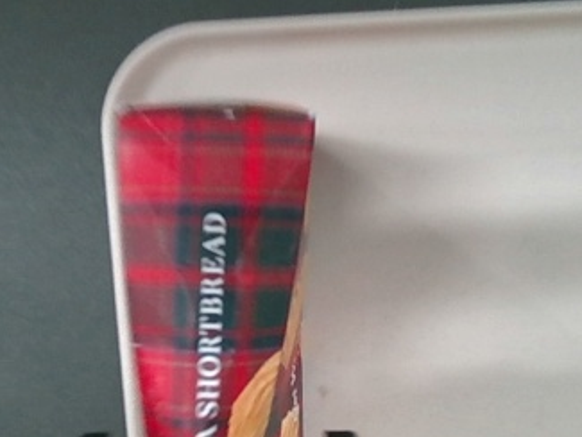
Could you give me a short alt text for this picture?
A tartan-patterned package rests in the corner of a pale tray on a dark surface.
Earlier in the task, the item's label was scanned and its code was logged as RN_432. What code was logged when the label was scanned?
The code logged from the label was RN_432.
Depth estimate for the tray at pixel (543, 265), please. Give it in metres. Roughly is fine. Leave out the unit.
0.25
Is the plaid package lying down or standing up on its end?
Lying down
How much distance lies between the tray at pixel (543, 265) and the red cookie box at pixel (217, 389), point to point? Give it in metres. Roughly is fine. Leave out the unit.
0.16
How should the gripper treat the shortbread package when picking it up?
Grip it gently to avoid crushing it
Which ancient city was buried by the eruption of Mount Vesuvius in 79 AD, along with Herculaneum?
Pompeii
